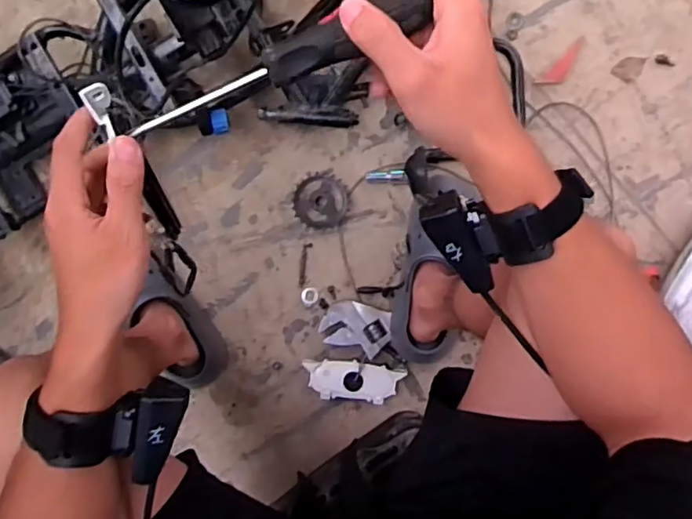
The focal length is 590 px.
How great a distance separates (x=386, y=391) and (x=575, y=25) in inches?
24.66

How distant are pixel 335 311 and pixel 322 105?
29.5 cm

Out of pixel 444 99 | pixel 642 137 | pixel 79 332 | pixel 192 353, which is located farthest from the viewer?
pixel 642 137

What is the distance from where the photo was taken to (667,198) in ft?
2.933

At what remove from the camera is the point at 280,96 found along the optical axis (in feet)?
2.825

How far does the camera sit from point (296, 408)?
852 millimetres

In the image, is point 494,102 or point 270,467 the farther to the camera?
point 270,467

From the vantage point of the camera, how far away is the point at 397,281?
0.867 m

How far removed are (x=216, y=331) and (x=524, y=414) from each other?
1.738 ft

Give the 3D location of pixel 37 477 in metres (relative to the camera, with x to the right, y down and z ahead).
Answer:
(-0.199, 0.141, 0.378)

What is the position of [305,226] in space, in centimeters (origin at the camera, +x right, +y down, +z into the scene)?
(-6.0, -4.8, 86.7)

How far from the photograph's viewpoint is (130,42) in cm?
78.1

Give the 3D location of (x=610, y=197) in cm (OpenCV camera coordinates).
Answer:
(40.8, -9.6, 90.2)

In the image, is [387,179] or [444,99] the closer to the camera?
[444,99]

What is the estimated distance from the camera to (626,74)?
0.898 m

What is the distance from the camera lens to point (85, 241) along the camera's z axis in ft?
1.177

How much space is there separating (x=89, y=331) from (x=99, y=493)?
0.411 feet

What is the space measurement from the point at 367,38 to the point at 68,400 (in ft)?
0.925

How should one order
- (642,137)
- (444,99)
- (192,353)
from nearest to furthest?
(444,99) < (192,353) < (642,137)

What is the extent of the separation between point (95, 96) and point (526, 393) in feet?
1.229

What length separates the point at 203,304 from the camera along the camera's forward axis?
0.870 m

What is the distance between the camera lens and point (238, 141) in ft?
2.871

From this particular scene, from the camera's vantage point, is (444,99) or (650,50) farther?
(650,50)
